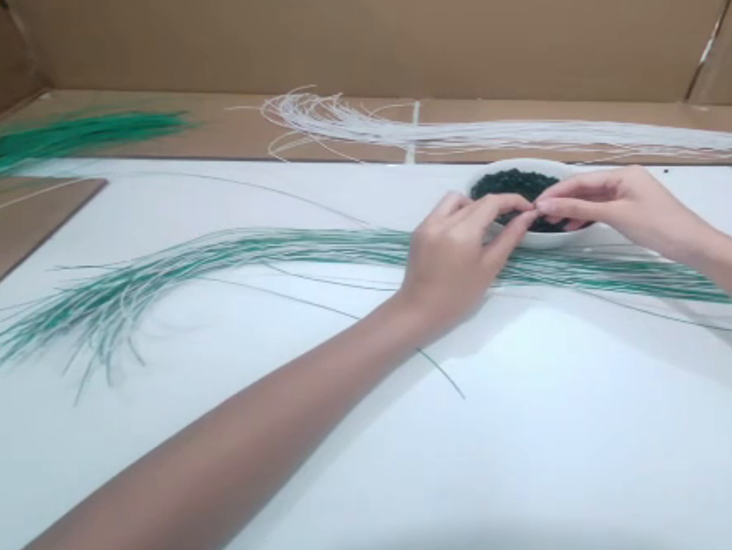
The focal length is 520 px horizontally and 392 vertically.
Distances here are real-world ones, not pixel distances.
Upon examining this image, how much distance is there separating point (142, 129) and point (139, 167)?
3.44 inches

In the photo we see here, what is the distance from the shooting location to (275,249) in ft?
1.412

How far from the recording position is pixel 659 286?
0.369 metres

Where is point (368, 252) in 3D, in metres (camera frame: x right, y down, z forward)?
(0.002, -0.022, 0.415)

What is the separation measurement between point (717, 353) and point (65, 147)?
1.972 feet

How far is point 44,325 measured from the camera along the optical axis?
0.398 metres

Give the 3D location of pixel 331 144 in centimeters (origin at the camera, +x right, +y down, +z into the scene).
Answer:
(-3.8, -17.2, 52.8)

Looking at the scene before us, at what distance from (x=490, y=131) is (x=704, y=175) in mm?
228

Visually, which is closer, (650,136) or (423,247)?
(423,247)

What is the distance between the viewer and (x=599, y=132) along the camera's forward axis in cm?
50.5

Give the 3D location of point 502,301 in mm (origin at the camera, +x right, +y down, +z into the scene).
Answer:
(94, 26, 375)

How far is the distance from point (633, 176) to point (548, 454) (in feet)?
0.691

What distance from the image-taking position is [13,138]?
1.832 feet

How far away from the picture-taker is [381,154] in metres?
0.517

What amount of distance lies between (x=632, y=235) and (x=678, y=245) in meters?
0.027

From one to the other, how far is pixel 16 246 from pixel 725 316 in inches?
20.44

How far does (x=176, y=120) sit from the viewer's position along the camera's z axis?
0.585 metres

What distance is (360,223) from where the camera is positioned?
1.469 feet

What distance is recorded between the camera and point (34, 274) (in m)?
0.436
